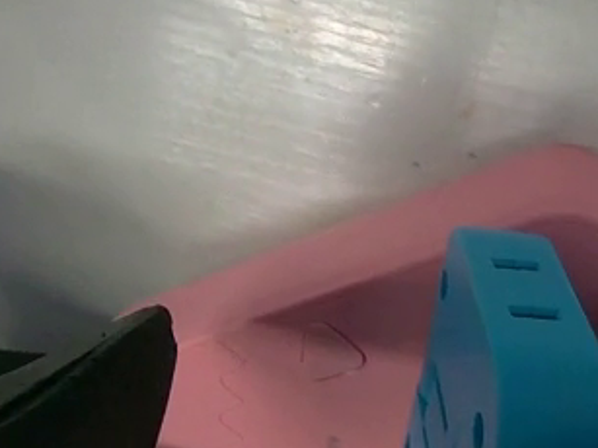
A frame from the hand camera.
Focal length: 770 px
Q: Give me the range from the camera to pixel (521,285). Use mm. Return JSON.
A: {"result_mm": 116}
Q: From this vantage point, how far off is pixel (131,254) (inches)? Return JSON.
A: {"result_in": 8.9}
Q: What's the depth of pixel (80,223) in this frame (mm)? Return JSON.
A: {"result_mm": 230}
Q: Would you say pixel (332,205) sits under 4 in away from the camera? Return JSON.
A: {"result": false}
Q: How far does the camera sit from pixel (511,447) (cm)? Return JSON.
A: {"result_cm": 9.6}
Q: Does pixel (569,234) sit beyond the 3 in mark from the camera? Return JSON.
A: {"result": true}
